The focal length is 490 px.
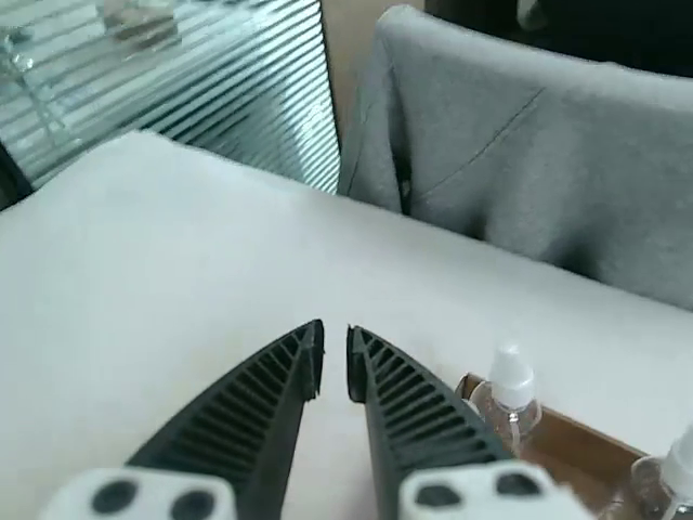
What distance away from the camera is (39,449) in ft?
1.255

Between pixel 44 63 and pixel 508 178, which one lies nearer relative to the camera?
pixel 508 178

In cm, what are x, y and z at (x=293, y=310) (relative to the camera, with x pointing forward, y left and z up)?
(46.8, 5.9, -4.8)

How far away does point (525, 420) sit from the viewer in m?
0.284

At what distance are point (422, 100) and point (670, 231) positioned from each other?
24.2 cm

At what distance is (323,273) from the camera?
1.640ft

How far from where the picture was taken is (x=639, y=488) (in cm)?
26.5

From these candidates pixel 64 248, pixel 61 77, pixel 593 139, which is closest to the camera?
pixel 593 139

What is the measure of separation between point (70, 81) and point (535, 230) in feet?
2.260

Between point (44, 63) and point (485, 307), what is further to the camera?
point (44, 63)

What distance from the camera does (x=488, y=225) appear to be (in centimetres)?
51.3

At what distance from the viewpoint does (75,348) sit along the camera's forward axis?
44.7 cm

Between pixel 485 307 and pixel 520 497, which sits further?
pixel 485 307

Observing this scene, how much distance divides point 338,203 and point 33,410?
0.356 metres

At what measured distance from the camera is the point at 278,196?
1.918 feet

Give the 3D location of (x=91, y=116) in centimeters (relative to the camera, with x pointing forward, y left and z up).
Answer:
(76.4, 41.2, 22.4)

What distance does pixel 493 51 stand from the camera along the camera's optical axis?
40.1cm

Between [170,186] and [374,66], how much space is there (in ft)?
0.967

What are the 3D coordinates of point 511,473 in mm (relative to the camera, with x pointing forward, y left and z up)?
(77, -25, -34)

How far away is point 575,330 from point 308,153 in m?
1.007

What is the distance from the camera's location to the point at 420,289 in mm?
482

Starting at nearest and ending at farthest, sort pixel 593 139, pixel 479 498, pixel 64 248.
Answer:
pixel 479 498 → pixel 593 139 → pixel 64 248

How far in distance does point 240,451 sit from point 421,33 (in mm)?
423
